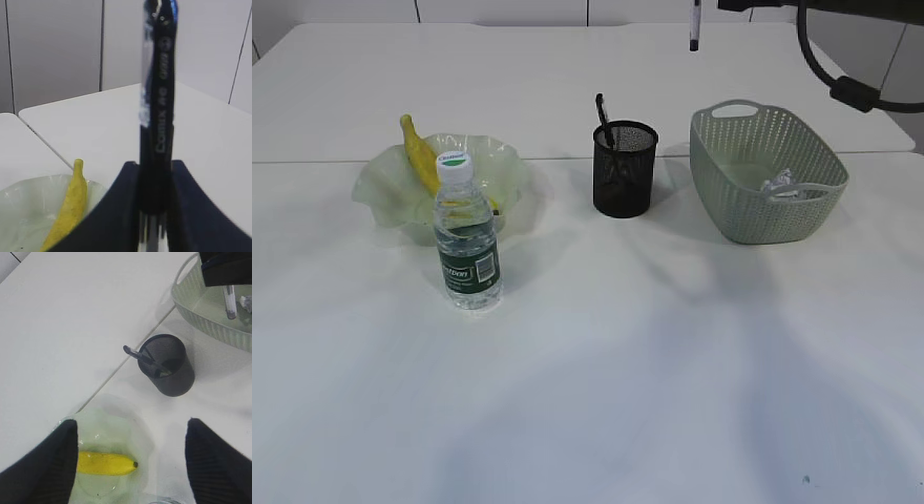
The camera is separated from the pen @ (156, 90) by 92 mm.
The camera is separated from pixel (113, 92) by 1075 mm.
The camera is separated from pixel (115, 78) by 1587 mm.
